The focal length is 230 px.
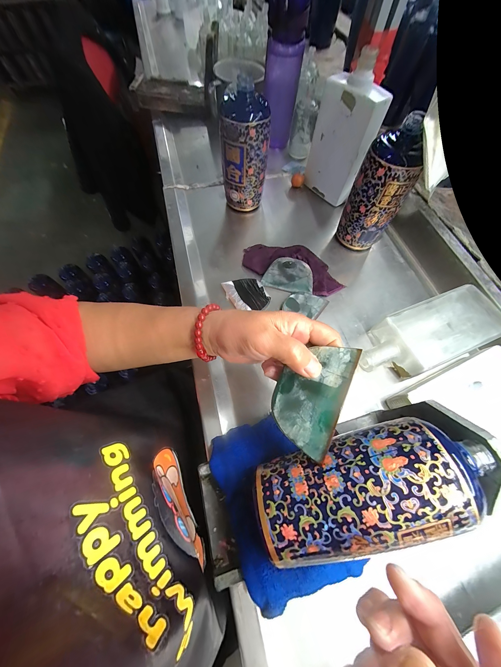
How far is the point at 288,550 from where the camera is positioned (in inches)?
6.84

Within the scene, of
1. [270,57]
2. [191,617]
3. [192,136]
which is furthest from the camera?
[192,136]

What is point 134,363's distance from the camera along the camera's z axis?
0.282 meters

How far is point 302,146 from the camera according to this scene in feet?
1.893

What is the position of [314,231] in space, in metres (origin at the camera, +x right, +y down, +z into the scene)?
(0.134, -0.213, 0.486)

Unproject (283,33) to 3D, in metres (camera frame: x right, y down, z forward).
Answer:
(0.062, -0.565, 0.439)

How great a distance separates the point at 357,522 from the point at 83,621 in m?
0.166

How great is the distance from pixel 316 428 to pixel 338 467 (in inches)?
1.25

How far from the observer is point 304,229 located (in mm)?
493

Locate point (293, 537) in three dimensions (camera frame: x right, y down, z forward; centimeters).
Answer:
(3.2, 15.1, 17.3)

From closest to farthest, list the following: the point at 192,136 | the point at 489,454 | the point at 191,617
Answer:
1. the point at 191,617
2. the point at 489,454
3. the point at 192,136

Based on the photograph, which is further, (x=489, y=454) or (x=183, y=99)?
(x=183, y=99)

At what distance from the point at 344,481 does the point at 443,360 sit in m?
0.243

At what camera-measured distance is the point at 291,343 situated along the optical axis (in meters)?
0.191

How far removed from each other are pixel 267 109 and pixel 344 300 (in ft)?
1.072

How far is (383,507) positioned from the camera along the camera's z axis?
0.164 metres

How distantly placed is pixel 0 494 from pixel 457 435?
13.07 inches

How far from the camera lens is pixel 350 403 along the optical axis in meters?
0.336

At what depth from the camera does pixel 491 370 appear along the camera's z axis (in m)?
0.306

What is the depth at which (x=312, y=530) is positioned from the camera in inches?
6.73

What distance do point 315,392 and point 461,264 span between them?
0.402 m

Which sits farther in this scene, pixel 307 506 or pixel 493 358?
pixel 493 358

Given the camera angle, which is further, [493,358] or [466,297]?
[466,297]
